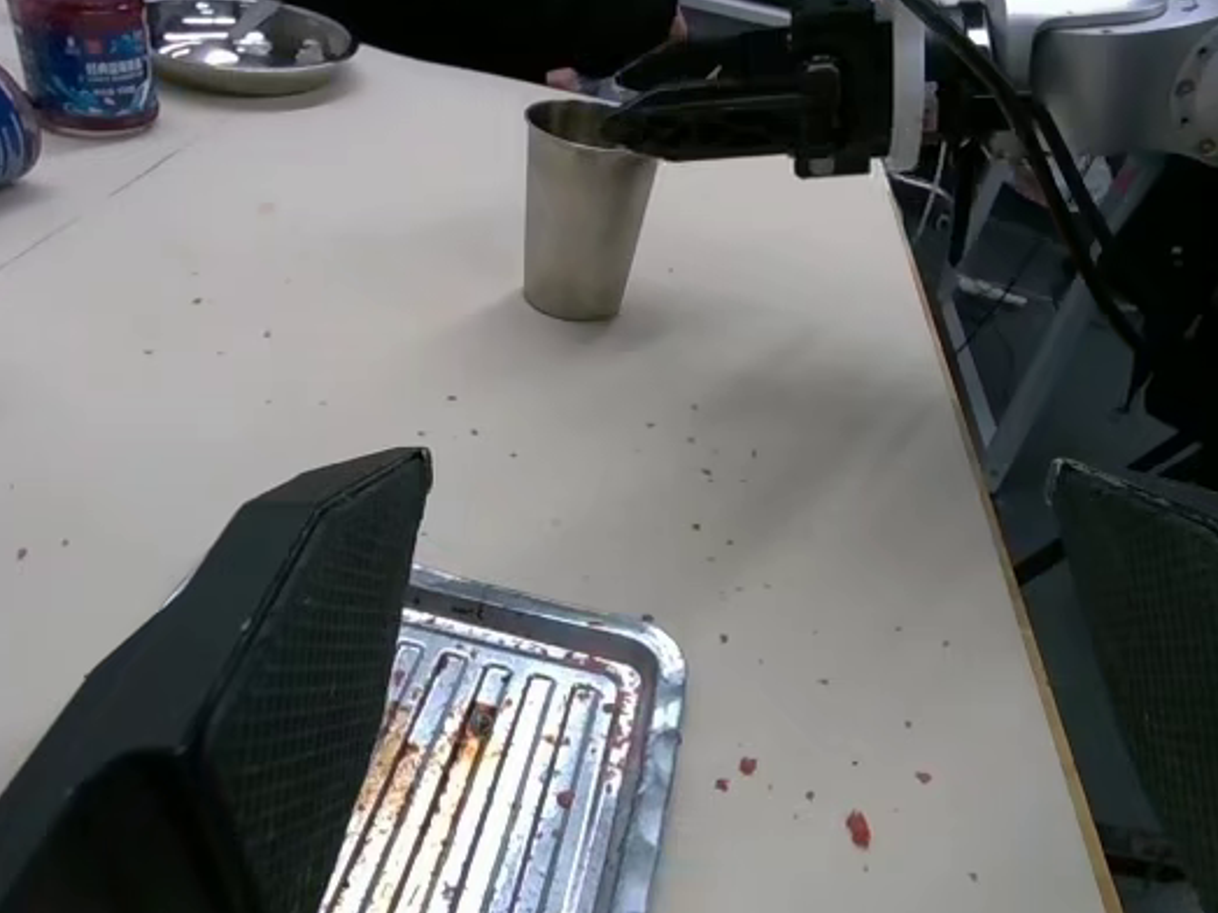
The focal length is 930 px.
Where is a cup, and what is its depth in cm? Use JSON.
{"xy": [590, 187], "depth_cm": 38.1}
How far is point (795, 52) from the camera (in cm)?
32.6
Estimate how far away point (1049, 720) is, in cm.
28.4
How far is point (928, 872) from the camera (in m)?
0.23
